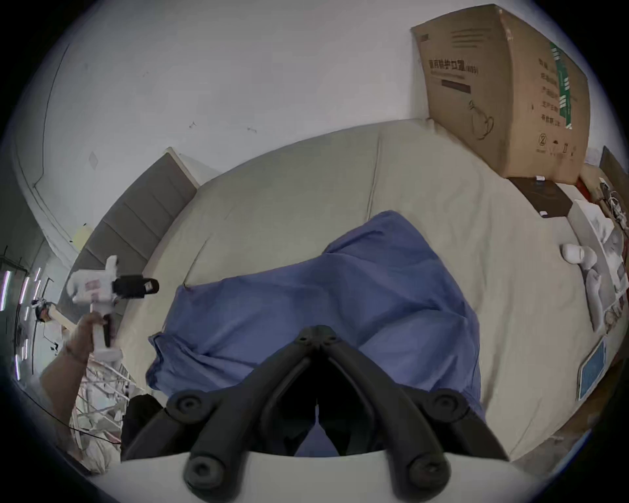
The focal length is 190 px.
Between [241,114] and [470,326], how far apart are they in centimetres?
118.0

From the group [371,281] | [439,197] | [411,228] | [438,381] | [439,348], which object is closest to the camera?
[438,381]

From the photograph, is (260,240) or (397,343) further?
(260,240)

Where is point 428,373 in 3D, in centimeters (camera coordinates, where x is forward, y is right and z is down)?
(16.5, 13.7, 14.7)

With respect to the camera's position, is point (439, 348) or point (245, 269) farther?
point (245, 269)

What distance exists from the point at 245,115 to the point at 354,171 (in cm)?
73.9

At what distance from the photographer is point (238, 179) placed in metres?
0.827

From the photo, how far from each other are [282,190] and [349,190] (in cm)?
23.0

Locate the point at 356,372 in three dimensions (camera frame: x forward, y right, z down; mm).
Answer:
(63, 17, 48)

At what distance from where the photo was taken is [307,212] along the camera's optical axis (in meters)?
0.451

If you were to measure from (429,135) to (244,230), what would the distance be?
0.741 meters

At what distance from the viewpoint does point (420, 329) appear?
19.7 centimetres

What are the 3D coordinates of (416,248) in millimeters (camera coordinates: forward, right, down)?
(272, 165, -6)

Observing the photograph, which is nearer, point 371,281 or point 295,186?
point 371,281

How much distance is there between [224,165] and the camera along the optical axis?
1028 millimetres

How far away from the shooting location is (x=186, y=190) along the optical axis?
1.023 m

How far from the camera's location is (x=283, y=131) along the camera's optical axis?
2.788 feet

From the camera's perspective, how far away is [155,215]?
79.6 centimetres

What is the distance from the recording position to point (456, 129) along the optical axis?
47.1 centimetres

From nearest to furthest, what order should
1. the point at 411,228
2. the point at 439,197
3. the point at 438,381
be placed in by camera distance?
1. the point at 438,381
2. the point at 411,228
3. the point at 439,197

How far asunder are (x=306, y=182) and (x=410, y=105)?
722mm

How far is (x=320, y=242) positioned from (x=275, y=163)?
57.2cm

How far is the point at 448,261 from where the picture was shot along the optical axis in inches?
10.03
